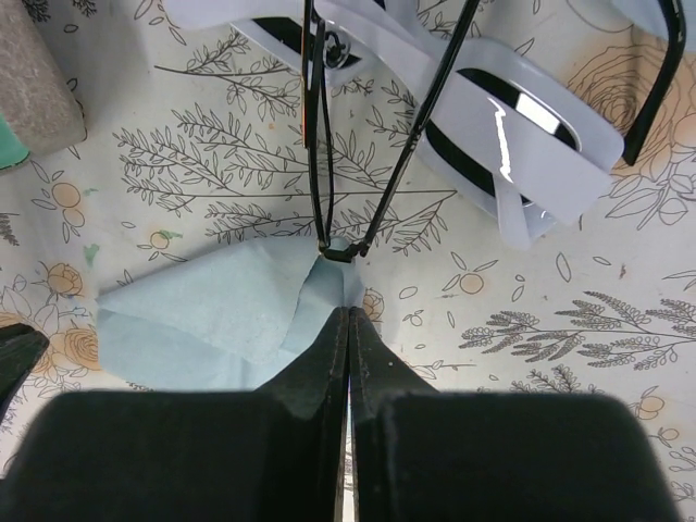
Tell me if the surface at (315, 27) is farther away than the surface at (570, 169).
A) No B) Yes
A
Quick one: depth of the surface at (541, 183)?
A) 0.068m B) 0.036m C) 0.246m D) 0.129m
D
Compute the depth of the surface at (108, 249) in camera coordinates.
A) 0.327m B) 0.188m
B
